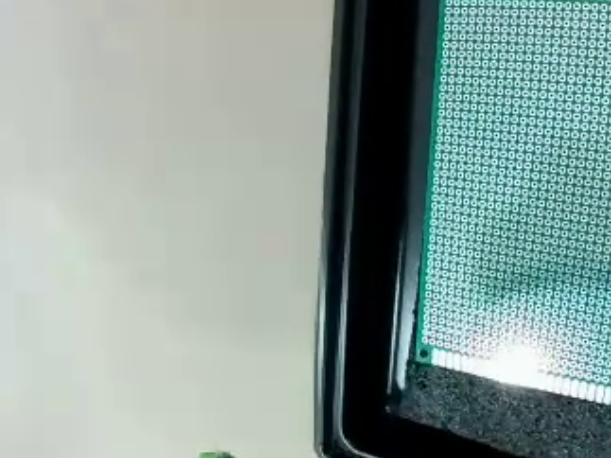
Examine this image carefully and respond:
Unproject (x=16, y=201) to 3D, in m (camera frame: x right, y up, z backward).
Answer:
(-0.158, 0.017, -0.349)

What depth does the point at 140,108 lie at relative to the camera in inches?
11.22

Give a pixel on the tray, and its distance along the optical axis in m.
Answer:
(371, 186), 0.207 m

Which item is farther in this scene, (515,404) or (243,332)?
(243,332)

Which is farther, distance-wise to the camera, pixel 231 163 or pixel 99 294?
pixel 99 294

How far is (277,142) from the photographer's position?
0.815 ft

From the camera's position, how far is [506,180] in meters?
0.194

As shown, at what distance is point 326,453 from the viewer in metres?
0.223

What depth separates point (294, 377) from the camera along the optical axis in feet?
0.861

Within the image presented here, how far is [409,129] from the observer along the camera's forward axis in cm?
21.0

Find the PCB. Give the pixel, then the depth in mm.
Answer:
[570, 193], 184 mm

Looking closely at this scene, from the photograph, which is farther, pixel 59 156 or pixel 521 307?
pixel 59 156

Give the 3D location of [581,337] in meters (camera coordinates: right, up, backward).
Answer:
(0.081, -0.032, -0.187)

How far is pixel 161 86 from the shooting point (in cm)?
27.6

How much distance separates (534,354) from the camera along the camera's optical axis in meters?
0.196

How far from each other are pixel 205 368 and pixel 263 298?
5.0 cm

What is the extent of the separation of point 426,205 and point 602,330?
0.067 m

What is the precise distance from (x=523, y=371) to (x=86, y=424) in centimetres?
24.9

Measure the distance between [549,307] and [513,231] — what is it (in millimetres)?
25
